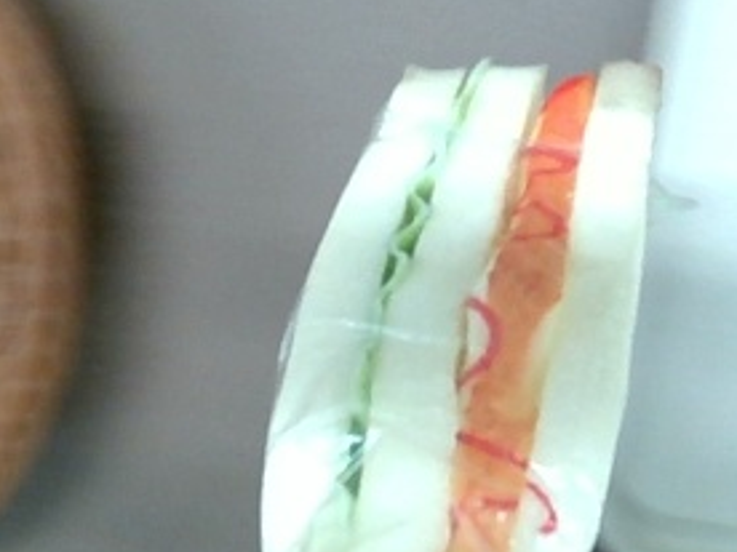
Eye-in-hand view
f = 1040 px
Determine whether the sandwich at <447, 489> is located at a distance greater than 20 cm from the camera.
Nope.
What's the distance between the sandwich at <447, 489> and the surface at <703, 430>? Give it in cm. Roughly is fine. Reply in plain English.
Between the sandwich at <447, 489> and the surface at <703, 430>, the distance is 24 cm.
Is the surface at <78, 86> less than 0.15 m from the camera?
Nope.
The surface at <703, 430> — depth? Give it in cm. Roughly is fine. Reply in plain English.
From where the picture was taken, the surface at <703, 430> is about 34 cm away.
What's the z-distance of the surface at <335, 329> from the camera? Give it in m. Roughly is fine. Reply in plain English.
Measured from the camera, the surface at <335, 329> is 0.14 m away.
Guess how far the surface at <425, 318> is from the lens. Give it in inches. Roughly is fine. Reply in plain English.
The surface at <425, 318> appears at a camera distance of 6 in.
